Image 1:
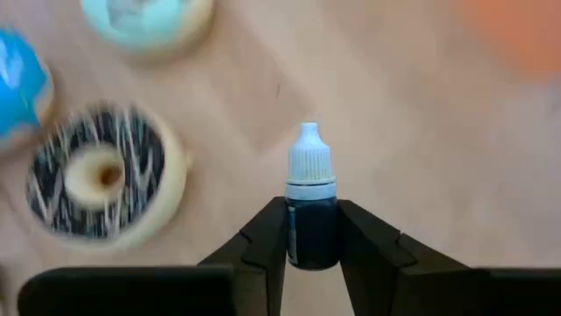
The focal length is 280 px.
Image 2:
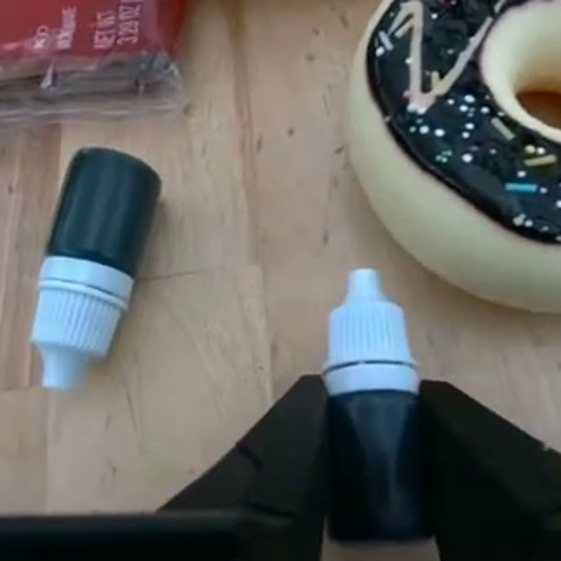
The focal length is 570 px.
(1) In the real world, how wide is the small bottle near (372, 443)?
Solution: Around 0.014 metres.
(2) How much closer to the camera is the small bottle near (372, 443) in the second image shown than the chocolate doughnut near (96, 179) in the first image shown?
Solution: 0.066 metres.
